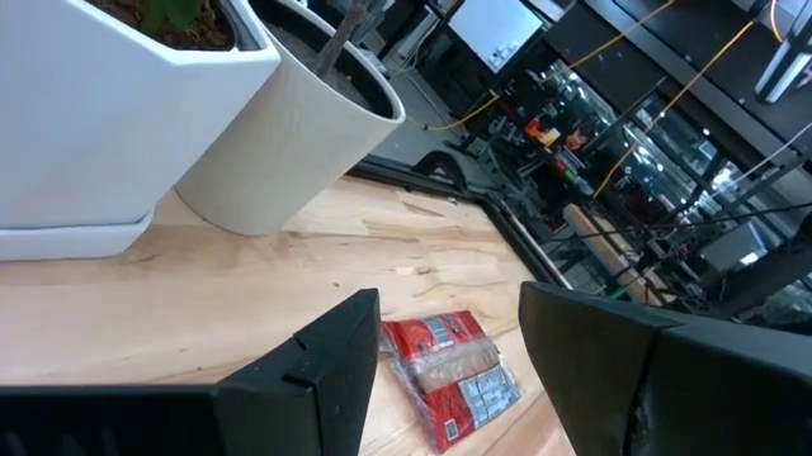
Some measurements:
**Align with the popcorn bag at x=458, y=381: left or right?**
right

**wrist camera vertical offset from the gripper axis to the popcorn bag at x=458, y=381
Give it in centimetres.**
down 17.1 centimeters

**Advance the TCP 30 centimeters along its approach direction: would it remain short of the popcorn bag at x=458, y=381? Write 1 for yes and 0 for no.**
0

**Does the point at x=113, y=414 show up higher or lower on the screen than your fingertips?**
lower

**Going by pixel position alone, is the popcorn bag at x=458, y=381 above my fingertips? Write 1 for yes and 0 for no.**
0

